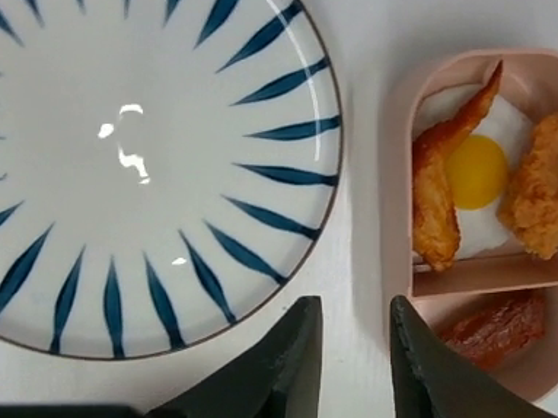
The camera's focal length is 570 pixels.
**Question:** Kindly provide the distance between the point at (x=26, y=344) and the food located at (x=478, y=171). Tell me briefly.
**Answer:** The distance is about 23.1 centimeters.

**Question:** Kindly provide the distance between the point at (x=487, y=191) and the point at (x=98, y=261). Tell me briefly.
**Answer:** The distance is about 19.5 centimeters.

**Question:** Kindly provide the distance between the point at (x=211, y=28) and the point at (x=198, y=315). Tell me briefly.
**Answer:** The distance is about 13.5 centimeters.

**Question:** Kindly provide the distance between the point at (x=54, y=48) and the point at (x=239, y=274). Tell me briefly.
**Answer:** The distance is about 12.8 centimeters.

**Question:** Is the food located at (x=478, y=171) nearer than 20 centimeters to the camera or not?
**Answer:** No.

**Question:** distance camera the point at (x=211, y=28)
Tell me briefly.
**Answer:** It's roughly 26.1 centimeters from the lens.

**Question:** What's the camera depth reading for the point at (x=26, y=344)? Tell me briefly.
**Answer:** Close to 26.9 centimeters.

